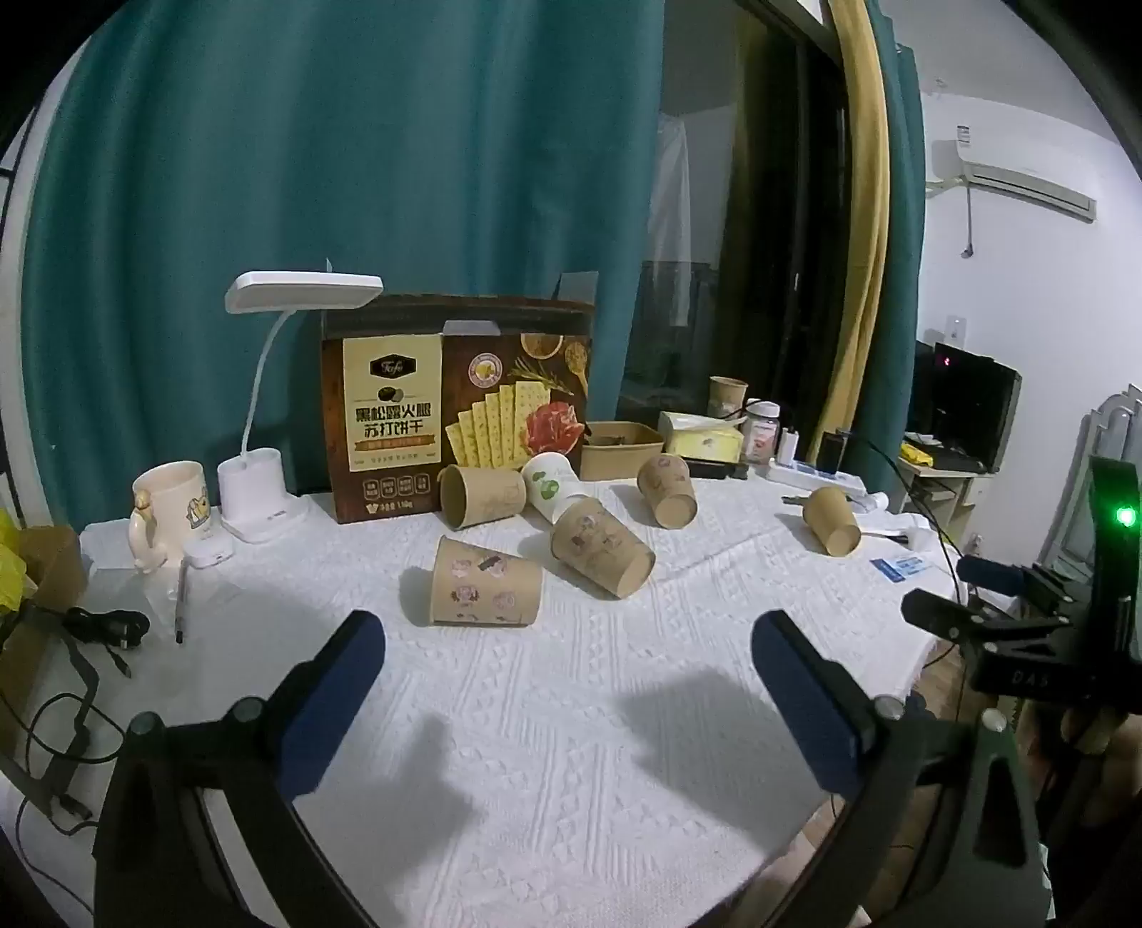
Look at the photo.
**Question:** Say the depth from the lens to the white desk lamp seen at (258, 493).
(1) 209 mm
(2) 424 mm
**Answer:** 2

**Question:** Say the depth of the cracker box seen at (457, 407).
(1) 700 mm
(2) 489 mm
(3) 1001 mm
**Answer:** 2

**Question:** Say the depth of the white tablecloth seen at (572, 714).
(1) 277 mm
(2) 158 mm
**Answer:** 1

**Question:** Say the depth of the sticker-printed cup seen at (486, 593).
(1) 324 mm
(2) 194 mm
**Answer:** 1

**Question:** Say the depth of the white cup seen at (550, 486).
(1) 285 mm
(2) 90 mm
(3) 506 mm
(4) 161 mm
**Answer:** 3

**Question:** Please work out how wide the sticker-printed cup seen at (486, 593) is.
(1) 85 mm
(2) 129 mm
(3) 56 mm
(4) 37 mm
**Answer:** 1

